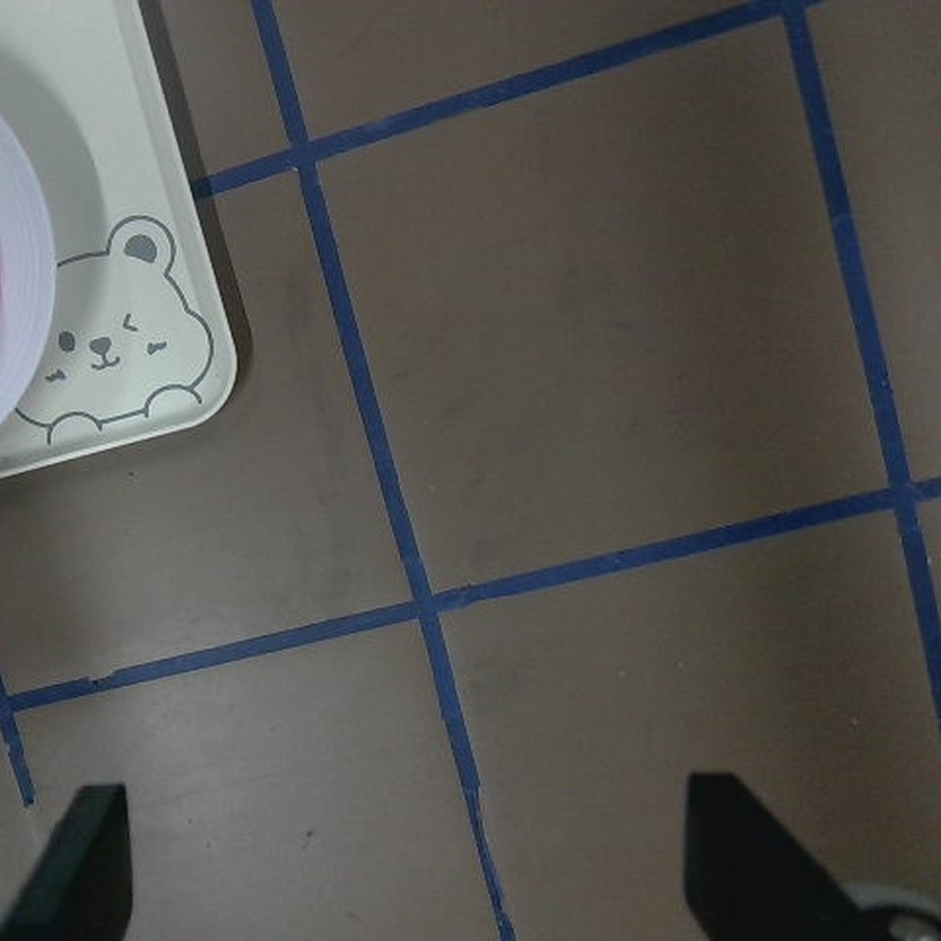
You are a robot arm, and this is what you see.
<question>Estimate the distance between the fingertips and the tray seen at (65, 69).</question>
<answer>0.422 m</answer>
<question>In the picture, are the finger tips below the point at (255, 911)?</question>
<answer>no</answer>
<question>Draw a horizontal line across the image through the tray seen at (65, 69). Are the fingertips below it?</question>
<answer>yes</answer>
